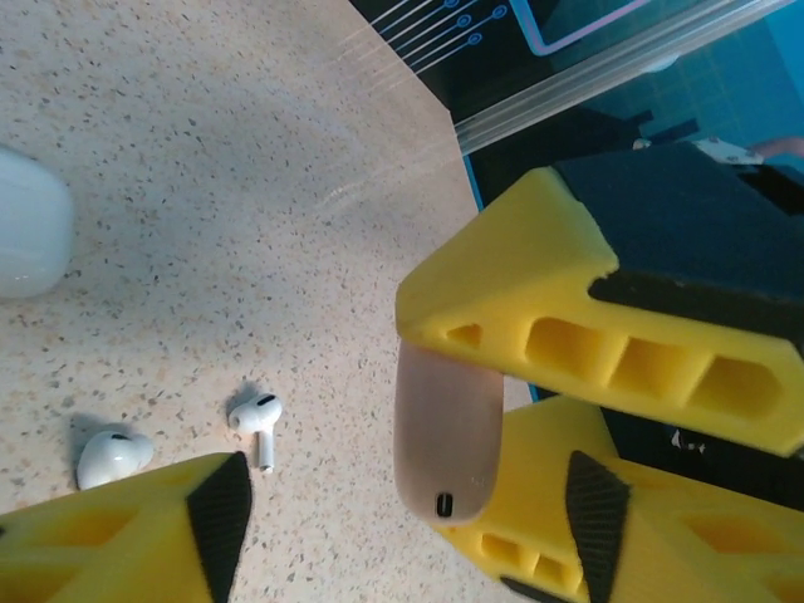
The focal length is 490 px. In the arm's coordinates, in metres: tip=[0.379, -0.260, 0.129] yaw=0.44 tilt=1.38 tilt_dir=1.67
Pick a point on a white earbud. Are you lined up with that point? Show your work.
White earbud: at (258, 415)
Going straight down, the gripper lands at: (408, 480)
Error right in the image ~ 0.050 m, ignoring height (the point only appears left of the landing spot because of the viewpoint)
Error up in the image ~ 0.062 m
Image right, in the arm's axes = (cos(yaw), sin(yaw)) = (cos(0.44), sin(0.44)) = (0.905, 0.426)
Image up, in the arm's axes = (-sin(yaw), cos(yaw)) = (-0.426, 0.905)
Move = error right * image right + error up * image up = 0.050 * (0.905, 0.426) + 0.062 * (-0.426, 0.905) = (0.019, 0.077) m
New position = tip + move = (0.379, -0.260) + (0.019, 0.077) = (0.398, -0.183) m
Length of the move = sqrt(0.019**2 + 0.077**2) = 0.079 m
Lined up (within 0.02 m)? 0.079 >= 0.02, so no
